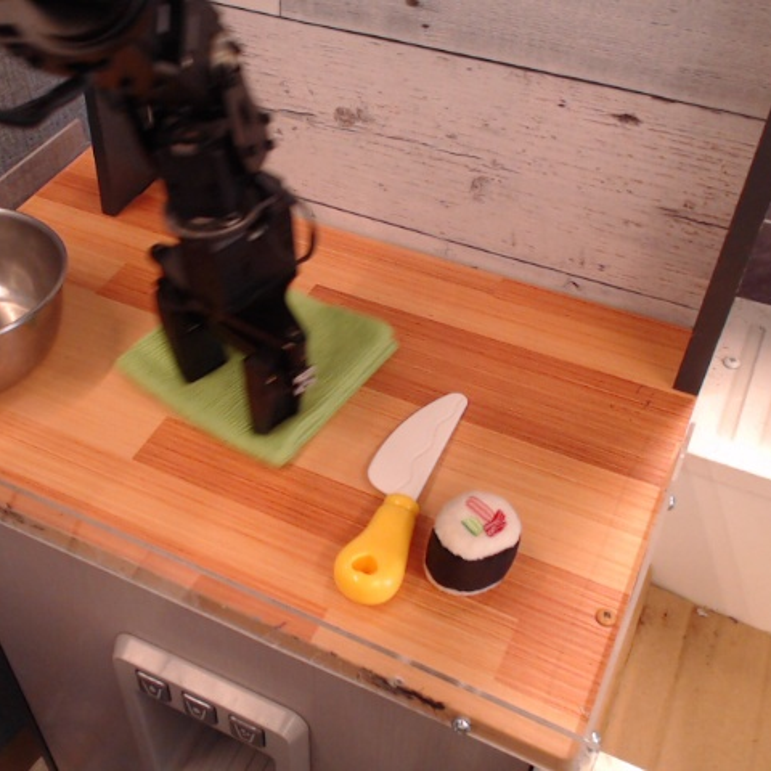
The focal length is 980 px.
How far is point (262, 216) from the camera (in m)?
0.41
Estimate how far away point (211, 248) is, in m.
0.40
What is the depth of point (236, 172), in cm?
39.5
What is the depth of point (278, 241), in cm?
42.7
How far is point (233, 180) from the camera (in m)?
0.39
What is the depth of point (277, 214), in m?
0.42
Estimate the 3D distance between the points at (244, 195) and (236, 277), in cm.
3.5
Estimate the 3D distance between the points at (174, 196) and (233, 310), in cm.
5.9
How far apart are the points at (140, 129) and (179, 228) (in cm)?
4.2
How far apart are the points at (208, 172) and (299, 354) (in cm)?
8.7
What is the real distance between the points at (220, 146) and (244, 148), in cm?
0.9
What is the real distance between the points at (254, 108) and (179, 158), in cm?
3.6
